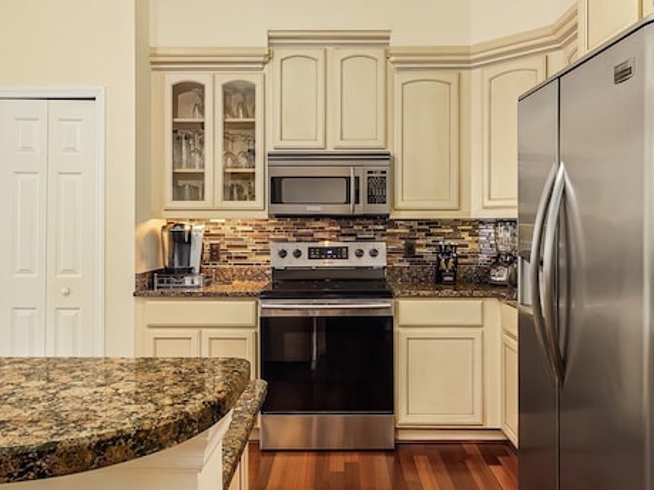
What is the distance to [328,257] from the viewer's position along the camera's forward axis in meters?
3.90

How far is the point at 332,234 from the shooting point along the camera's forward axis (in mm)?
4006

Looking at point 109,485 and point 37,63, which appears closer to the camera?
point 109,485

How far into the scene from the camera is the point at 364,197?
366 centimetres

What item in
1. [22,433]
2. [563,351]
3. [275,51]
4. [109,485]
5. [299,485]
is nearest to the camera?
[22,433]

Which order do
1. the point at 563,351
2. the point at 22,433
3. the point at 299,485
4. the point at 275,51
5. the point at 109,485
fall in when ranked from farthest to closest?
the point at 275,51 → the point at 299,485 → the point at 563,351 → the point at 109,485 → the point at 22,433

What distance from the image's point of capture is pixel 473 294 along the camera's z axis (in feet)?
11.4

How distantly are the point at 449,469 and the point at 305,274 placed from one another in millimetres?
1391

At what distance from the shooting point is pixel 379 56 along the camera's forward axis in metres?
3.70

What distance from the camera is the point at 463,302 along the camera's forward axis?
348 cm

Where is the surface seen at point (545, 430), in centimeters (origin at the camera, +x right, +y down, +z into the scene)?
(64, 55, 188)

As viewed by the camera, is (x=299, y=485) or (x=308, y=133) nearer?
(x=299, y=485)

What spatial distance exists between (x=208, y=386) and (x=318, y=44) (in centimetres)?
324

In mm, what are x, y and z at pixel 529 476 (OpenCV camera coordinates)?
(654, 750, 2077)

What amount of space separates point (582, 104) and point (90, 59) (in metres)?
2.71

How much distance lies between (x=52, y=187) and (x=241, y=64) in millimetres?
1296

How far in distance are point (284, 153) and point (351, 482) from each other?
1.83 meters

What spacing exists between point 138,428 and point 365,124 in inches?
127

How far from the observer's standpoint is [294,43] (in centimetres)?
369

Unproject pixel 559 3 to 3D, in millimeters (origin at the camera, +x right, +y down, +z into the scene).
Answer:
(1201, -1253, 3239)

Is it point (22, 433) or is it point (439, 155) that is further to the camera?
point (439, 155)

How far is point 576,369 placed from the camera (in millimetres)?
1618

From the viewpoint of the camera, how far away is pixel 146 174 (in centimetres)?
358
